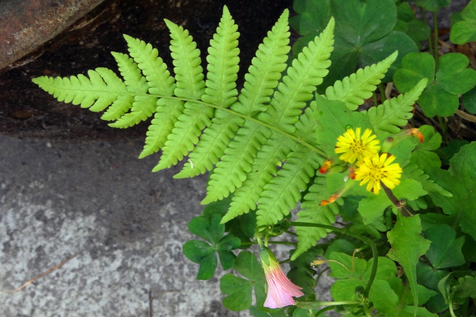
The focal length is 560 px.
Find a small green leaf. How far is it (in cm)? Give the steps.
Position in the image: (407, 247)
Opposite edges: (399, 213), (415, 304)
Span in pixels = sqrt((415 - 399)^2 + (304 - 213)^2) = 92 px
True span ≈ 3.5 cm
Depth = focal length * true span / span in pixels = 560 * 3.5 / 92 = 21.3 cm
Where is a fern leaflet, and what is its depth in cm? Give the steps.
Position in the image: (315, 215)
Opposite edges: (293, 260), (326, 179)
Span in pixels = sqrt((326 - 293)^2 + (260 - 179)^2) = 87 px
True span ≈ 4.0 cm
Depth = focal length * true span / span in pixels = 560 * 4.0 / 87 = 25.7 cm
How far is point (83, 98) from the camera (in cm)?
24.8
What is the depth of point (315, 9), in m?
0.296
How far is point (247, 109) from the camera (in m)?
0.253
